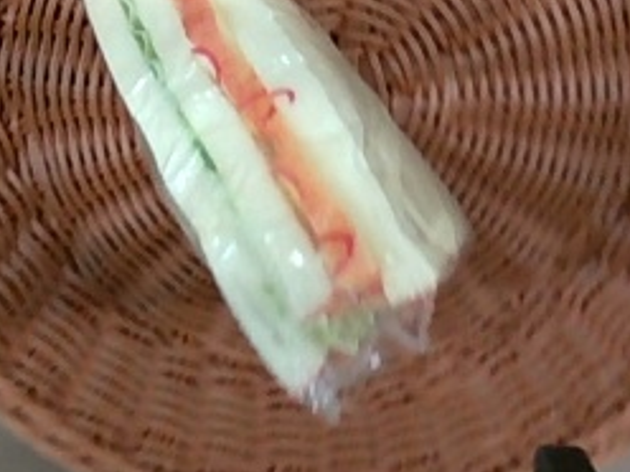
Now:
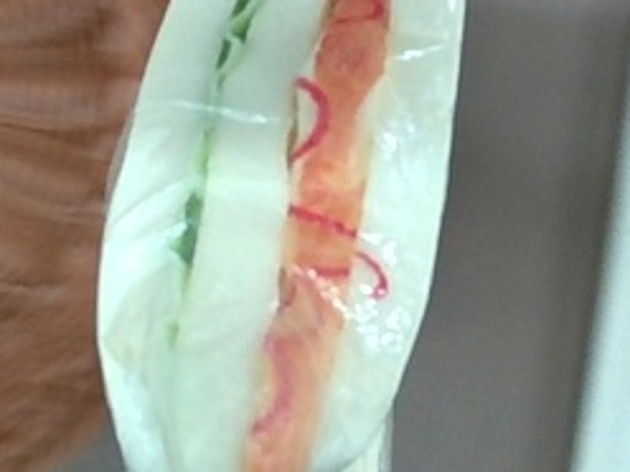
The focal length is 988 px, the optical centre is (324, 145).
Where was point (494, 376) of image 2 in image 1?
out of view
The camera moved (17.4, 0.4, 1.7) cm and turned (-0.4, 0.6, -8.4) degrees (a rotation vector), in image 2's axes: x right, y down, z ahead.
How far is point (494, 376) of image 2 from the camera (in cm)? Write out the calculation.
Match in image 1: out of view, so can't triangulate
Estimated depth ~ 34.6 cm
